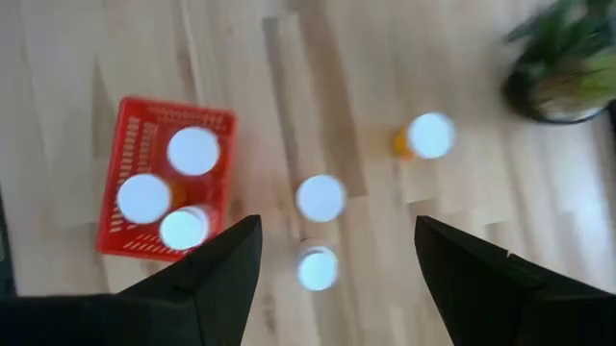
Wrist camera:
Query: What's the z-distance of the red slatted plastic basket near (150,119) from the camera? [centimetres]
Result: Roughly 33.1 centimetres from the viewpoint.
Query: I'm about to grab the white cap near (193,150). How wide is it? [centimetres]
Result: Around 4.6 centimetres across.
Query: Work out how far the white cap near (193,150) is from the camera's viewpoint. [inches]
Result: That's 11.5 inches.
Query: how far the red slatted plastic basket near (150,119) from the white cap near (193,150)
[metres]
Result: They're about 0.082 metres apart.
